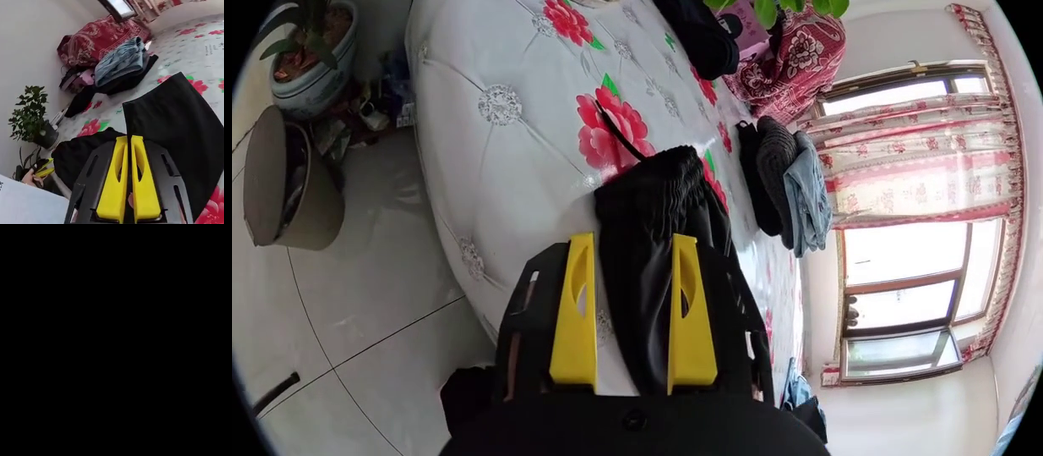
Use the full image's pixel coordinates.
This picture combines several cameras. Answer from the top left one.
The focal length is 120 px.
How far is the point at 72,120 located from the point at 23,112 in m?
0.393

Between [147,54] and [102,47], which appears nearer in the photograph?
[147,54]

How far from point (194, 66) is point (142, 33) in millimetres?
1254

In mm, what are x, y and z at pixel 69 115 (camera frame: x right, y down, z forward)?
(-375, 20, 1094)

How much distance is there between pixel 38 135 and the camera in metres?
0.753

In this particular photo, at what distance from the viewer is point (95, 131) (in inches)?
24.52

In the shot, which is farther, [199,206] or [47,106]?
[47,106]

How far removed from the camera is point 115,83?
28.38 inches

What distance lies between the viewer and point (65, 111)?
4.249ft

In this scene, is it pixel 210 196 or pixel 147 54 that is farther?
pixel 147 54

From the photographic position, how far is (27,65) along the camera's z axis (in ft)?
3.869

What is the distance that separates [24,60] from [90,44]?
745mm

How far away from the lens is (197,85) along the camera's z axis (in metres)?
0.406

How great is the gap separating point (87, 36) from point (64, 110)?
2.547 feet

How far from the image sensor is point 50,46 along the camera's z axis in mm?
1319

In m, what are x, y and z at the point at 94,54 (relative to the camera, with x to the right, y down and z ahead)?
(-0.161, -0.522, 1.090)

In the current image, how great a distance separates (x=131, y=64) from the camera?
0.602 metres
